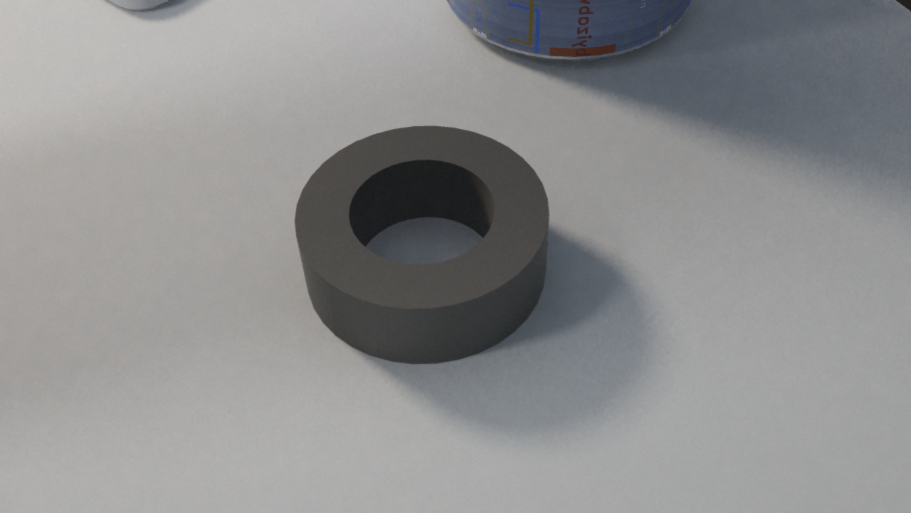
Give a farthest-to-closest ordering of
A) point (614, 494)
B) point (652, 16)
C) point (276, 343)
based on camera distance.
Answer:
point (652, 16), point (276, 343), point (614, 494)

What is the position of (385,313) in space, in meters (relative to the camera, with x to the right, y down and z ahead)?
(-0.014, 0.011, 0.205)

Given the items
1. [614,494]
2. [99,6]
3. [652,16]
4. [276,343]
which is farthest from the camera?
[99,6]

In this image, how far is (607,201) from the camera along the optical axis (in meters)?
0.248

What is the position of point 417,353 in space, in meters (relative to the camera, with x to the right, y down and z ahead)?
(-0.008, 0.020, 0.214)

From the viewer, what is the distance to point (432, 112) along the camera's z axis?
272mm

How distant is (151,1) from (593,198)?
0.151 meters

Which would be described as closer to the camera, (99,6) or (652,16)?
(652,16)

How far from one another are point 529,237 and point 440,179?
32 millimetres

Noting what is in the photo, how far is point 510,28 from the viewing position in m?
0.277

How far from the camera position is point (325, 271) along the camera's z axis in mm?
210

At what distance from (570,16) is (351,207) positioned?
8.7 centimetres

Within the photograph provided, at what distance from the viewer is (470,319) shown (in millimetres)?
208

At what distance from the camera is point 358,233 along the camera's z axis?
0.764ft

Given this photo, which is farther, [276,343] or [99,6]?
[99,6]

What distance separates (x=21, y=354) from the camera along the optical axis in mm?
221

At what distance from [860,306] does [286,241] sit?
0.132 meters

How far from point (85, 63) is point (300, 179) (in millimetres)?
84

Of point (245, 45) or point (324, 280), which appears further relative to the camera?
point (245, 45)

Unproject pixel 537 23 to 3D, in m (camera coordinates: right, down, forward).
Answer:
(0.022, -0.063, 0.272)

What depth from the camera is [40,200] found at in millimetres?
254

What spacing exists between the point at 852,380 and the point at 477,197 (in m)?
0.090

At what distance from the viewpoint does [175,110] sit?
10.85 inches
